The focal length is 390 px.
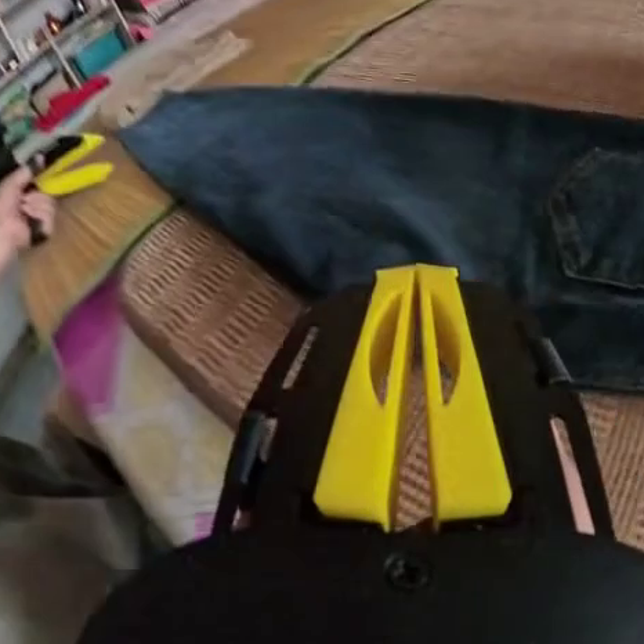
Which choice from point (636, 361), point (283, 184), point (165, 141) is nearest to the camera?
point (636, 361)

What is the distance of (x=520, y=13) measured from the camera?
54.1cm

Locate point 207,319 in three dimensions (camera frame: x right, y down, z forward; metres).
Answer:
(-0.115, 0.000, 0.395)

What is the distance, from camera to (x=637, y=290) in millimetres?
217

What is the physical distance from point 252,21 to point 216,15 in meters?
0.625

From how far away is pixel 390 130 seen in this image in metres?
0.423

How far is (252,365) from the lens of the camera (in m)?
0.347

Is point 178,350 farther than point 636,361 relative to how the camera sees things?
Yes

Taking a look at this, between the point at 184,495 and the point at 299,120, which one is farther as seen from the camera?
the point at 299,120

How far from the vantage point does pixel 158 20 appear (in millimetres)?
1926

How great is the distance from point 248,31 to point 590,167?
1.150 metres

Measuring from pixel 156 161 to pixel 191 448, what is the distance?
1.575ft

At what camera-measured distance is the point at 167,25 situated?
1.973 meters

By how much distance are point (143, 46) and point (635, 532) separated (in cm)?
266.1

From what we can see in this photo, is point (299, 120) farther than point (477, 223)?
Yes

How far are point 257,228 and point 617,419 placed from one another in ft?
1.200

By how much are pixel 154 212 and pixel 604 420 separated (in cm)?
57.6

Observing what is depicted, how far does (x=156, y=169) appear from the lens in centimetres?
58.7

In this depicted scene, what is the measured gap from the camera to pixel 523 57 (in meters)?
0.446

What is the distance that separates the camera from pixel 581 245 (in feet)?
0.823

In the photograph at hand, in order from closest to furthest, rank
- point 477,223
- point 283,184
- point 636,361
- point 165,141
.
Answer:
point 636,361 < point 477,223 < point 283,184 < point 165,141

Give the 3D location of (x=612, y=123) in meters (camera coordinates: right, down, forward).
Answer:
(0.287, -0.200, 0.288)

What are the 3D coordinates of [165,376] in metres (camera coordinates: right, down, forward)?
(-0.159, 0.056, 0.391)
